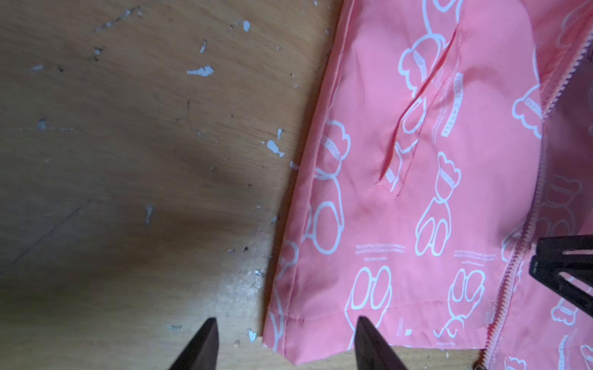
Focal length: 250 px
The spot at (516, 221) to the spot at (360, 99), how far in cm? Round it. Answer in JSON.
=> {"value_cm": 18}
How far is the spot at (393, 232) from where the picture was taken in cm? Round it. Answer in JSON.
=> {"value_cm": 17}
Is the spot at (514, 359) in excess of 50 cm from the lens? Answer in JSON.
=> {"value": false}
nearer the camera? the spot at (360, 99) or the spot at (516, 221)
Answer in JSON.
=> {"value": "spot at (360, 99)"}
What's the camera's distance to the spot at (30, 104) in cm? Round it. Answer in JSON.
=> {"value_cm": 9}
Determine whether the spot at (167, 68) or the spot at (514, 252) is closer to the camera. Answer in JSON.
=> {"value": "spot at (167, 68)"}
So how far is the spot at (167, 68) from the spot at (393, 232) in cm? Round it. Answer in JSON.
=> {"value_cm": 15}
